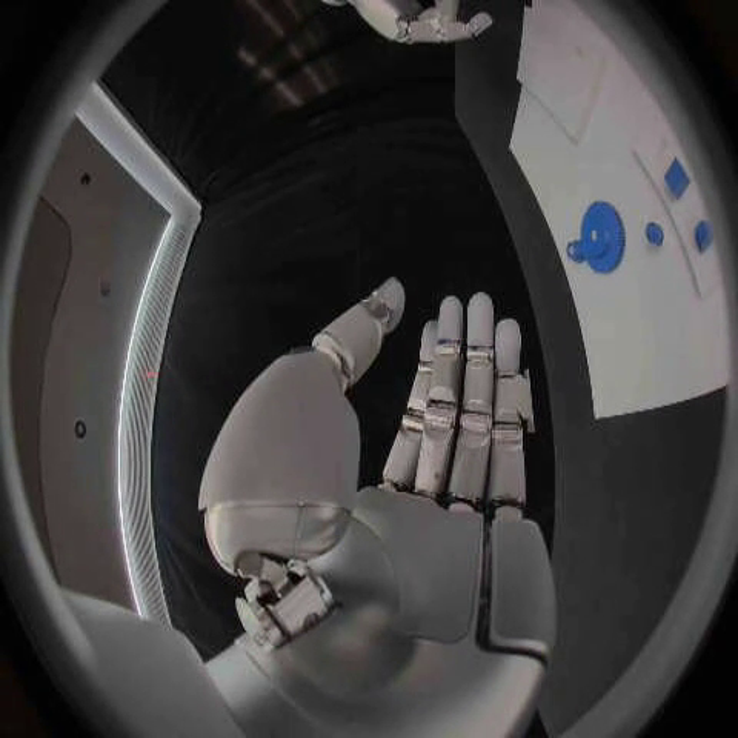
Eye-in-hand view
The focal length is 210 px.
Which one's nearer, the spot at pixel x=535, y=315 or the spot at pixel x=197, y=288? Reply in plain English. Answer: Should be the spot at pixel x=535, y=315.
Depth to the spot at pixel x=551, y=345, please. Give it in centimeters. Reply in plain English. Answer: It's 26.6cm away.
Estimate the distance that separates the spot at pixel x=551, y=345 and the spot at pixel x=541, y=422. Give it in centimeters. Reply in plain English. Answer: The distance is about 10.6cm.
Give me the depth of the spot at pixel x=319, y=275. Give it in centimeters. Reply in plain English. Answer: The camera is 62.5cm from the spot at pixel x=319, y=275.
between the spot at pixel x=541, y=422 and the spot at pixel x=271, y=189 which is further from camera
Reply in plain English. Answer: The spot at pixel x=271, y=189, it's more distant.
